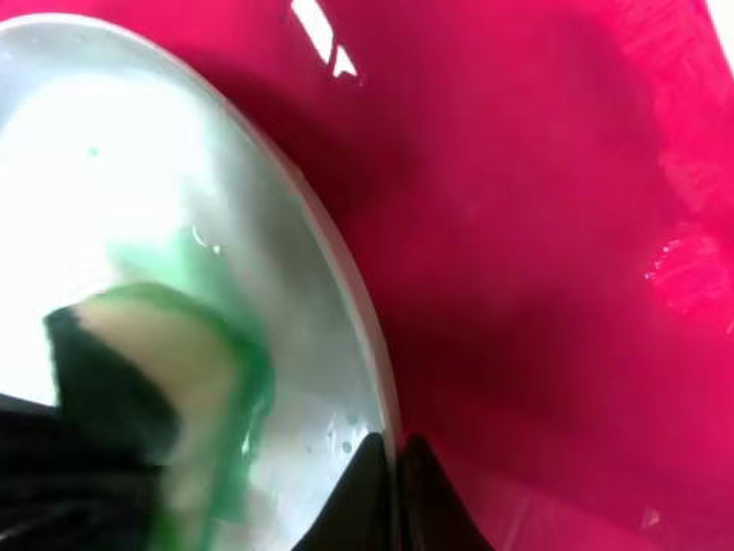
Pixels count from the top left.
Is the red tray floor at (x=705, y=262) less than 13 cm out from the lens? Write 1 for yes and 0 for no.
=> 1
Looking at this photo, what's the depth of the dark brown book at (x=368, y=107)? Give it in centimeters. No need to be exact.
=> I can't find the dark brown book in this picture.
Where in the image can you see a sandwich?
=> I'd need a view that shows the sandwich, and this one doesn't.
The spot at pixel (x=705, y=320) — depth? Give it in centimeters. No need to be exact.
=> The camera sees the spot at pixel (x=705, y=320) at a depth of 8 cm.
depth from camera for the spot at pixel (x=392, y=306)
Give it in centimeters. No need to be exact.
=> Relative to the camera, the spot at pixel (x=392, y=306) sits at a depth of 10 cm.
